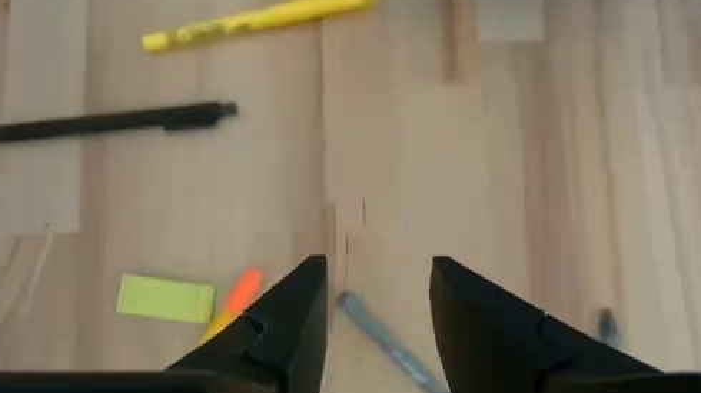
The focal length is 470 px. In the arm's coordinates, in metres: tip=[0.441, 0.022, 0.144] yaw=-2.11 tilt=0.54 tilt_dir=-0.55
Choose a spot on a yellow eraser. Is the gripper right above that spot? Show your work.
Yellow eraser: at (166, 297)
Where the gripper would land: (357, 278)
Gap right in the picture ≈ -0.102 m
Gap up in the picture ≈ -0.009 m
Picture right, in the arm's axes = (cos(yaw), sin(yaw)) = (cos(-2.11), sin(-2.11)) = (-0.513, -0.858)
Picture up, in the arm's axes = (-sin(yaw), cos(yaw)) = (0.858, -0.513)
Move = gap right · picture right + gap up · picture up = -0.102 · (-0.513, -0.858) + (-0.009) · (0.858, -0.513) = (0.045, 0.092) m
New position = tip + move = (0.441, 0.022) + (0.045, 0.092) = (0.486, 0.114) m
Length of the move = √(0.045² + 0.092²) = 0.102 m
Lined up (within 0.02 m)? 0.102 ≥ 0.02, so no
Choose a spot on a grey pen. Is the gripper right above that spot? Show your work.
Grey pen: at (389, 346)
Where the gripper would land: (357, 278)
Gap right in the picture ≈ 0.017 m
Gap up in the picture ≈ -0.036 m
Picture right, in the arm's axes = (cos(yaw), sin(yaw)) = (cos(-2.11), sin(-2.11)) = (-0.513, -0.858)
Picture up, in the arm's axes = (-sin(yaw), cos(yaw)) = (0.858, -0.513)
Move = gap right · picture right + gap up · picture up = 0.017 · (-0.513, -0.858) + (-0.036) · (0.858, -0.513) = (-0.040, 0.004) m
New position = tip + move = (0.441, 0.022) + (-0.040, 0.004) = (0.401, 0.026) m
Length of the move = √((-0.040)² + 0.004²) = 0.040 m
Lined up (within 0.02 m)? 0.040 ≥ 0.02, so no
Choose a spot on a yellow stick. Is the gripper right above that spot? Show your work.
Yellow stick: at (261, 16)
Where the gripper would land: (357, 278)
Gap right in the picture ≈ -0.055 m
Gap up in the picture ≈ 0.149 m
Picture right, in the arm's axes = (cos(yaw), sin(yaw)) = (cos(-2.11), sin(-2.11)) = (-0.513, -0.858)
Picture up, in the arm's axes = (-sin(yaw), cos(yaw)) = (0.858, -0.513)
Move = gap right · picture right + gap up · picture up = -0.055 · (-0.513, -0.858) + 0.149 · (0.858, -0.513) = (0.156, -0.029) m
New position = tip + move = (0.441, 0.022) + (0.156, -0.029) = (0.597, -0.007) m
Length of the move = √(0.156² + (-0.029)²) = 0.159 m
Lined up (within 0.02 m)? 0.159 ≥ 0.02, so no
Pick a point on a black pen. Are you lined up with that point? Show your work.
Black pen: at (108, 120)
Where the gripper would land: (357, 278)
Gap right in the picture ≈ -0.140 m
Gap up in the picture ≈ 0.088 m
Picture right, in the arm's axes = (cos(yaw), sin(yaw)) = (cos(-2.11), sin(-2.11)) = (-0.513, -0.858)
Picture up, in the arm's axes = (-sin(yaw), cos(yaw)) = (0.858, -0.513)
Move = gap right · picture right + gap up · picture up = -0.140 · (-0.513, -0.858) + 0.088 · (0.858, -0.513) = (0.147, 0.075) m
New position = tip + move = (0.441, 0.022) + (0.147, 0.075) = (0.588, 0.097) m
Length of the move = √(0.147² + 0.075²) = 0.165 m
Lined up (within 0.02 m)? 0.165 ≥ 0.02, so no
